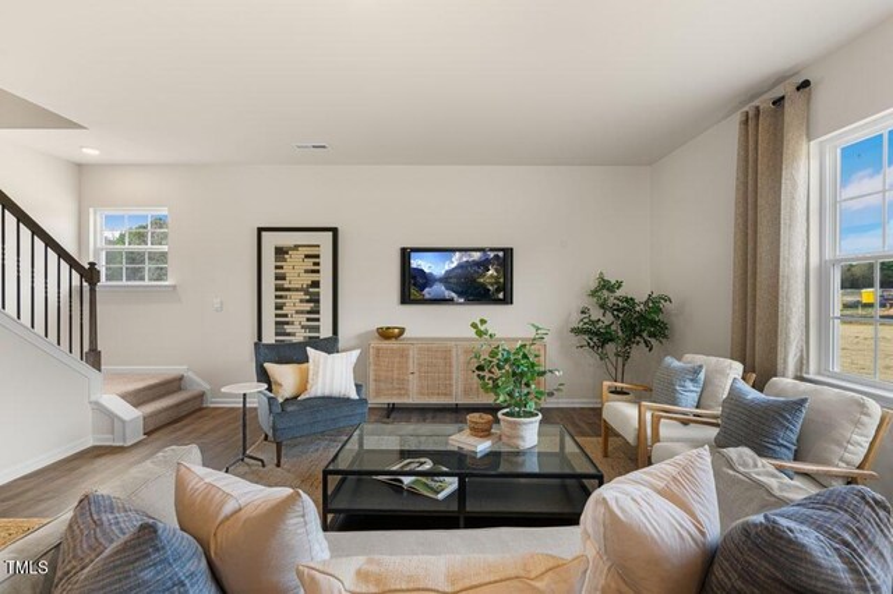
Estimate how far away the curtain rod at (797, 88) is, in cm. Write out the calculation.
Edge pixels: (771, 104), (811, 81)
Physical size ≈ 29.3 cm
Apparent size = √((811 − 771)² + (104 − 81)²) = 46 px
Focal length ≈ 430 px
Distance from the camera = focal length × physical size / apparent size = 430 × 29.3 / 46 = 273.9 cm
